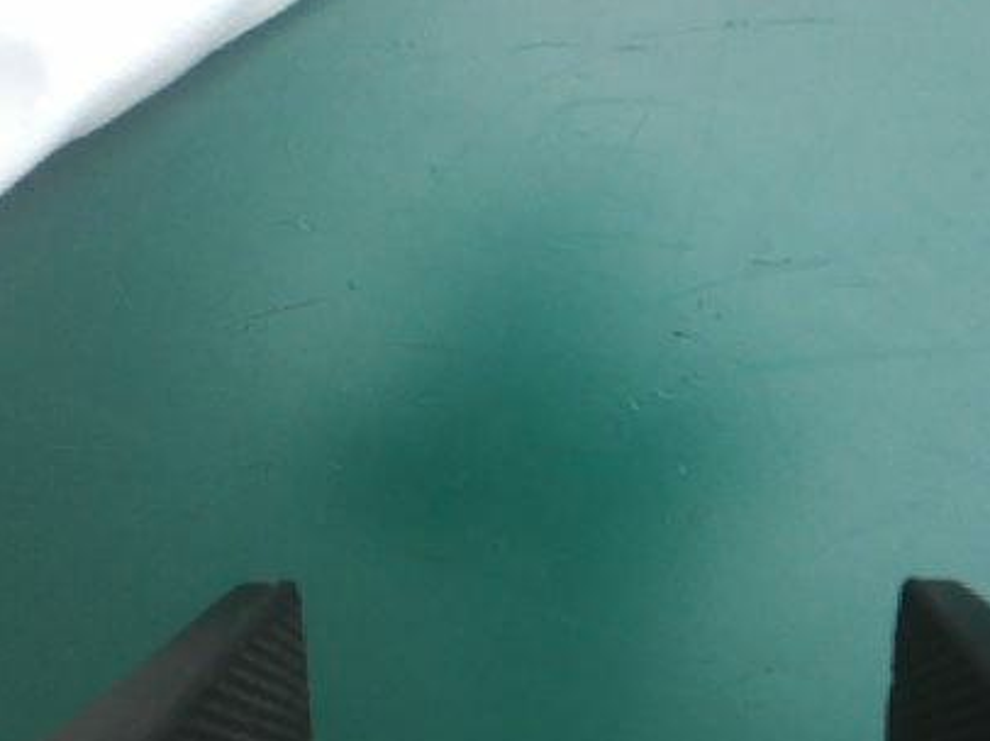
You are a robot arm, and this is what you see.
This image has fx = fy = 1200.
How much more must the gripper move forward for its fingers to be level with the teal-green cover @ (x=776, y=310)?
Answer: 10.4 cm
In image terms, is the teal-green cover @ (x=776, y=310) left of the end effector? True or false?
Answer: False
